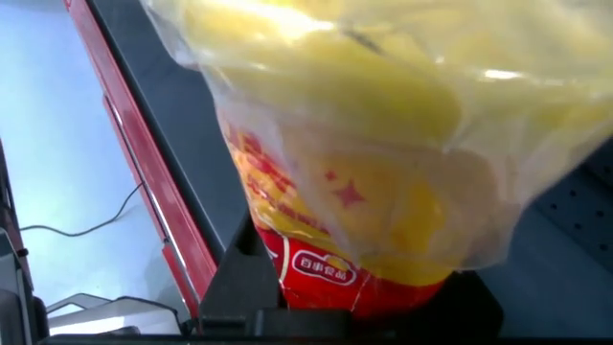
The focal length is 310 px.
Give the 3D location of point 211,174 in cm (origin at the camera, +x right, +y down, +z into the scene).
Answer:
(-8.2, 0.2, 27.6)

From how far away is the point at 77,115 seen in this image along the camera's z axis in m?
1.337

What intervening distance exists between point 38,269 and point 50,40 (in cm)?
117.0

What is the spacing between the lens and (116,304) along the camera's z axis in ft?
3.161

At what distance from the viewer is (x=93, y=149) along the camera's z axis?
1260mm

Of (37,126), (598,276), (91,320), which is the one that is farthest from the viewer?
(37,126)

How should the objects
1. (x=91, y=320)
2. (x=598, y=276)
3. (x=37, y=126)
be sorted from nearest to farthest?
(x=598, y=276) → (x=91, y=320) → (x=37, y=126)

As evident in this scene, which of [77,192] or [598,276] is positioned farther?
[77,192]

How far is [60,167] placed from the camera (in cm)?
121.3

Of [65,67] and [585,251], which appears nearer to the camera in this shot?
[585,251]

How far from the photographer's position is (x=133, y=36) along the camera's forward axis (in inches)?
15.22

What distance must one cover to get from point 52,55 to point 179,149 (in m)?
1.721

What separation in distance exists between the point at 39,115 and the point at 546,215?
1.720 metres

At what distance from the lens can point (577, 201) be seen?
28.1 centimetres

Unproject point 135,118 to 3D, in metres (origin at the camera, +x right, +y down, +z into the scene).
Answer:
(-0.163, -0.052, 0.303)

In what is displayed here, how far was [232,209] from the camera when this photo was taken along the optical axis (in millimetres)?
259

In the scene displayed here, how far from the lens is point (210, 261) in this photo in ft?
0.751

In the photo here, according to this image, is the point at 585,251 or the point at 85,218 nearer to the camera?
the point at 585,251

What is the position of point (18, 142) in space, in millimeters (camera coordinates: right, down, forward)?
(-1146, -120, 1256)

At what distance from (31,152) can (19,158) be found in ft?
0.138

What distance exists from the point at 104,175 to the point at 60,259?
32.3cm

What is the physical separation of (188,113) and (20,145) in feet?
4.520

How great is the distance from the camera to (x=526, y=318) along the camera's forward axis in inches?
9.77
